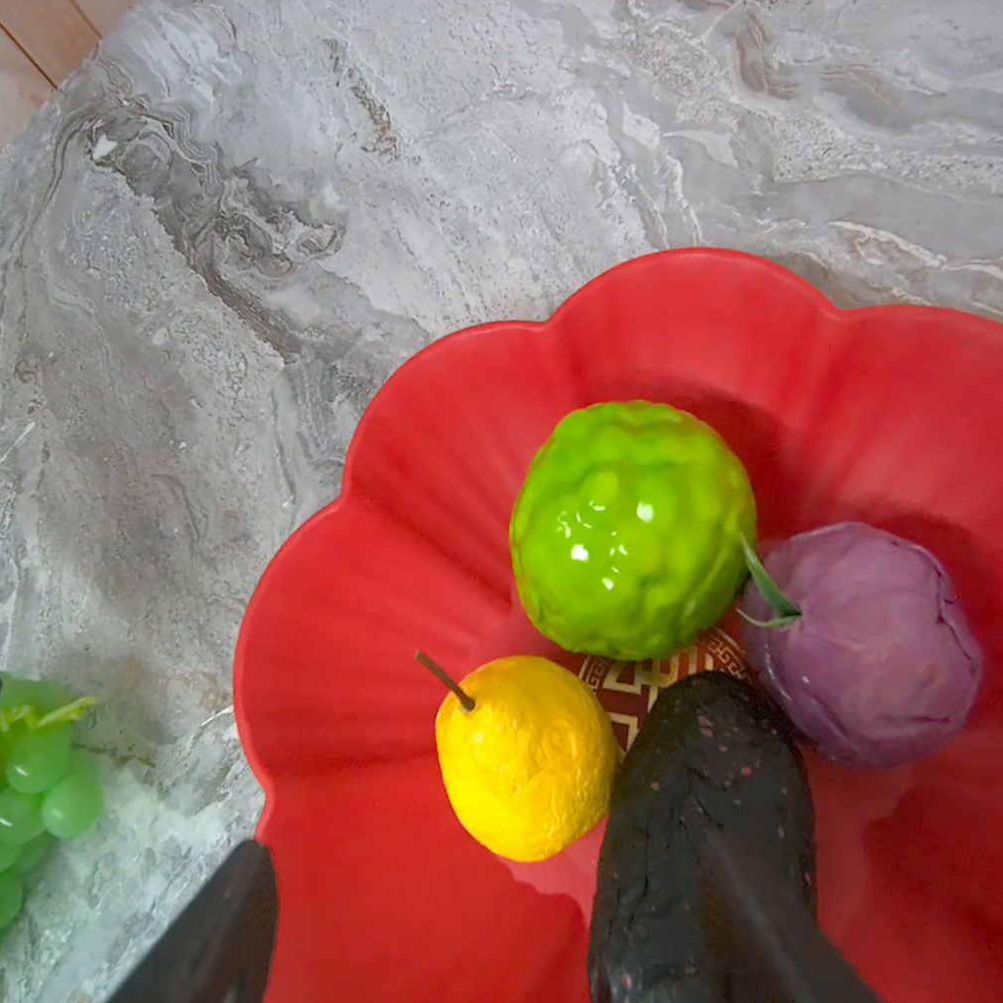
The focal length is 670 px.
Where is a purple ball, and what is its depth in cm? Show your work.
Position in the image: (867, 642)
Opposite edges: (780, 701), (950, 580)
Size in the image = √((950 - 780)² + (701 - 580)²) = 209 px
True size ≈ 4.8 cm
Depth = focal length × true size / size in the image = 670 × 4.8 / 209 = 15.4 cm
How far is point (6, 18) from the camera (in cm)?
50.8
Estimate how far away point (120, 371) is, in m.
0.35
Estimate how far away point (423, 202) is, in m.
0.33
